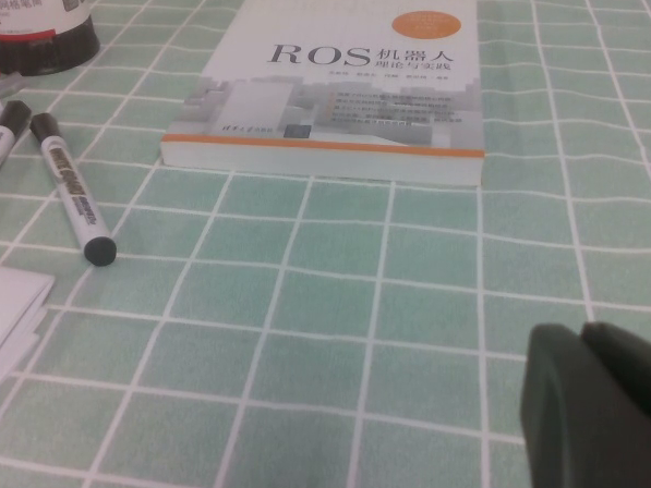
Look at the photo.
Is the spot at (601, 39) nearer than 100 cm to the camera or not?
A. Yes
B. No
A. Yes
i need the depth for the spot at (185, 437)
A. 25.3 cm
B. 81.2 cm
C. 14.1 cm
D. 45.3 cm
A. 25.3 cm
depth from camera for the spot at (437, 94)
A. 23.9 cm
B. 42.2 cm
B. 42.2 cm
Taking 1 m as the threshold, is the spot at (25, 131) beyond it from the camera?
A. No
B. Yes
A. No
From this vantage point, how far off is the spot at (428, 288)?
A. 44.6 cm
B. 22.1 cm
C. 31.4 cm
C. 31.4 cm
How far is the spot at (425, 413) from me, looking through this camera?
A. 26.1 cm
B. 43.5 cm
A. 26.1 cm
